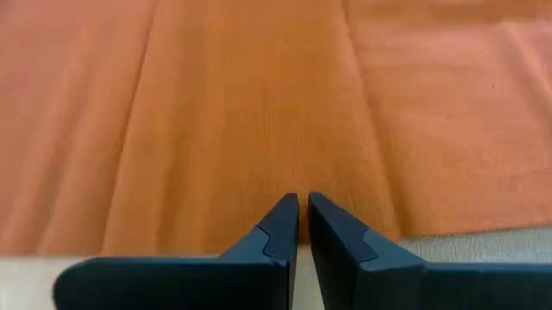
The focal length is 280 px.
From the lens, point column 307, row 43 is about 15 cm away.
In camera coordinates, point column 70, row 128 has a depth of 13 cm.
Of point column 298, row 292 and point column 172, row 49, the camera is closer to point column 298, row 292.
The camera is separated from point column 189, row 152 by 13 cm.
